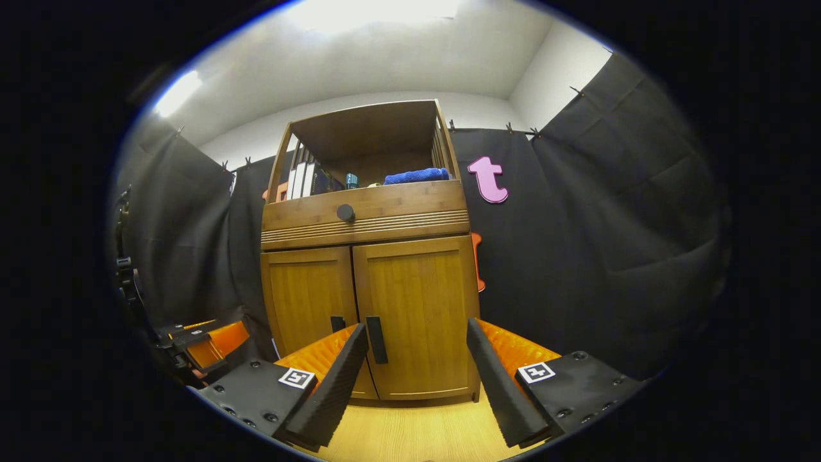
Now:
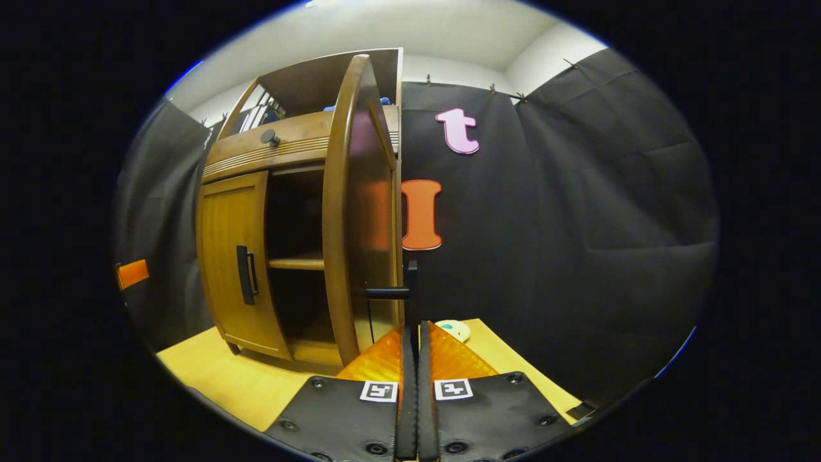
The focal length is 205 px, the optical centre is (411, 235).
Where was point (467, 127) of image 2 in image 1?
[495, 175]
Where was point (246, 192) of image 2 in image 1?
[327, 265]
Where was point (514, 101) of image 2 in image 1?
[529, 138]
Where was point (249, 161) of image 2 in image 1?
[323, 234]
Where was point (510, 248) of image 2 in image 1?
[543, 282]
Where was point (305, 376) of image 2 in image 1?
[386, 415]
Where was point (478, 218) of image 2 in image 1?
[514, 260]
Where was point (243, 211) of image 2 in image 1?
[326, 283]
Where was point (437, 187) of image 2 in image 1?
[478, 238]
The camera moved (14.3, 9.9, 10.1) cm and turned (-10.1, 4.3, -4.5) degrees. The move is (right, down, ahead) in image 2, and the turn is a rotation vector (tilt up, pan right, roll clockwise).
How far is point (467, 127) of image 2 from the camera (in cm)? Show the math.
Same point in image 1: (495, 175)
Lens distortion: too large to triangulate
Estimated depth ≈ 88.5 cm
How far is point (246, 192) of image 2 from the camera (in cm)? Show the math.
Same point in image 1: (327, 265)
Lens distortion: too large to triangulate
Estimated depth ≈ 35.2 cm
